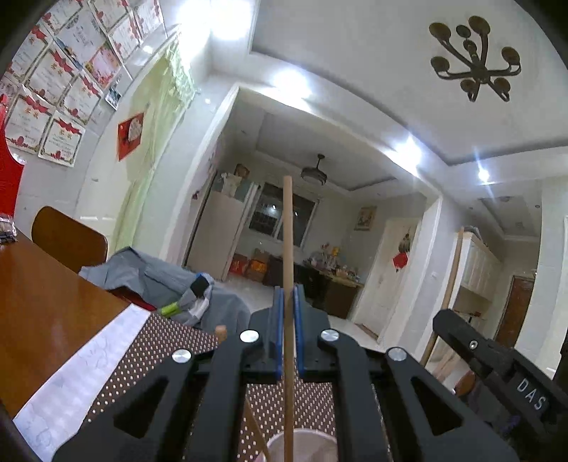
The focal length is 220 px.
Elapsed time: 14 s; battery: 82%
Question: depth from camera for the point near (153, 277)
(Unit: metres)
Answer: 0.51 m

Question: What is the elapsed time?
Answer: 14 s

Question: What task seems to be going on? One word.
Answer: Grasping

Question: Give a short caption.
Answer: Gripper near wooden sticks in a home

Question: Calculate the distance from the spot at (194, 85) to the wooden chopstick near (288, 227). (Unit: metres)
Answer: 2.20 m

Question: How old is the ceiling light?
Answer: Can't tell from the photo.

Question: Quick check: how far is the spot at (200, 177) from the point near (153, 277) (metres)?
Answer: 1.96 m

